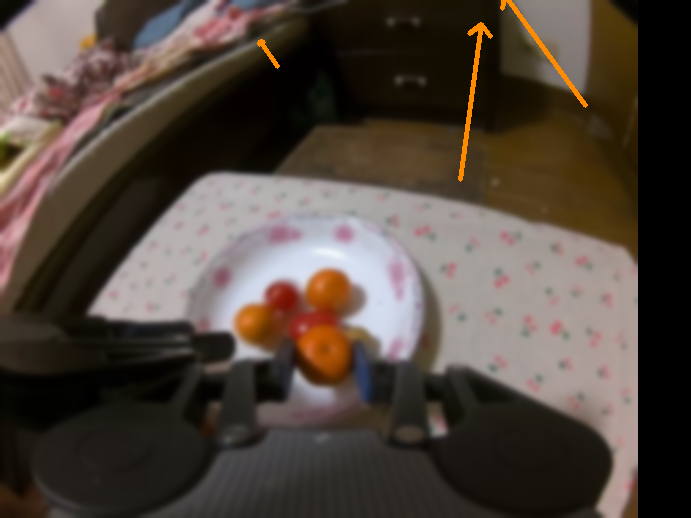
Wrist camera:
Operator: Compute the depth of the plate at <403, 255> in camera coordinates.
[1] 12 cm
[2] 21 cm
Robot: 2
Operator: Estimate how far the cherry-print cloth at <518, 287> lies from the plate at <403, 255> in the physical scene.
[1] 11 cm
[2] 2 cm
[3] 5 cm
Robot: 1
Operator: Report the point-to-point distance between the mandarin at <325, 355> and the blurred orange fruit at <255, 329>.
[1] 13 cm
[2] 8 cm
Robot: 2
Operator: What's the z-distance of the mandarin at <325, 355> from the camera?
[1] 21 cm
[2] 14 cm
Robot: 2
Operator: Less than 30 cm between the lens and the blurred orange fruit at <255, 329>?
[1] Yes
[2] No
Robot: 1
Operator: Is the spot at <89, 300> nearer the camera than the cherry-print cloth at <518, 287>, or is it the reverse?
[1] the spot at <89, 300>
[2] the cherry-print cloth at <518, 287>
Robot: 2
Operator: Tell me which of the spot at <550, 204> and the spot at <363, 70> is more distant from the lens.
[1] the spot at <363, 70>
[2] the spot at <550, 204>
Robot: 1
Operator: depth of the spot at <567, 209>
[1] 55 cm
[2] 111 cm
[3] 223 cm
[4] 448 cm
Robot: 1
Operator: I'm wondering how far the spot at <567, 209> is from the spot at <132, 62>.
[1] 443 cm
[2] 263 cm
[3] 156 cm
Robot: 3
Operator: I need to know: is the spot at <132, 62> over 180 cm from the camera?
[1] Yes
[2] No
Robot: 2
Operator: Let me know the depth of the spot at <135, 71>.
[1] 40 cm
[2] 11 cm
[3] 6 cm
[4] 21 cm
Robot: 1
